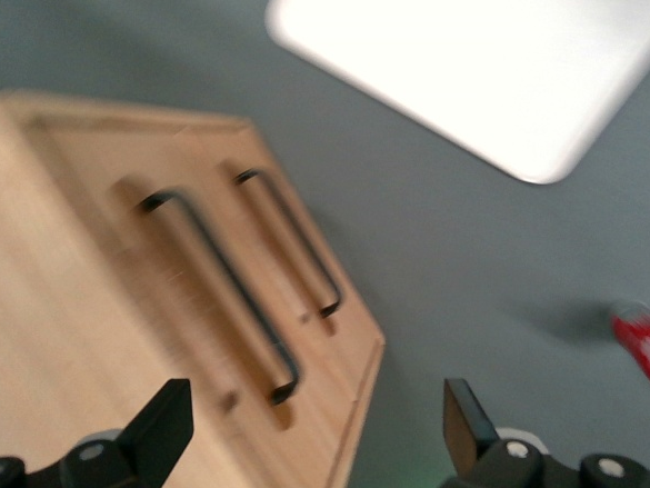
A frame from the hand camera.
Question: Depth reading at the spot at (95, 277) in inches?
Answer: About 9.5 inches

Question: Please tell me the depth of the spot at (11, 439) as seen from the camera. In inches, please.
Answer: About 11.5 inches

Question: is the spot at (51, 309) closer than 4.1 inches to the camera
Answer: No

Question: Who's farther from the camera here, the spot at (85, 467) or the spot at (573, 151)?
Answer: The spot at (573, 151)

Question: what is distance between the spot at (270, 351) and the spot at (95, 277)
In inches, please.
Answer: About 5.1 inches

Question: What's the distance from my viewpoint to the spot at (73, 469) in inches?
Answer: About 3.6 inches

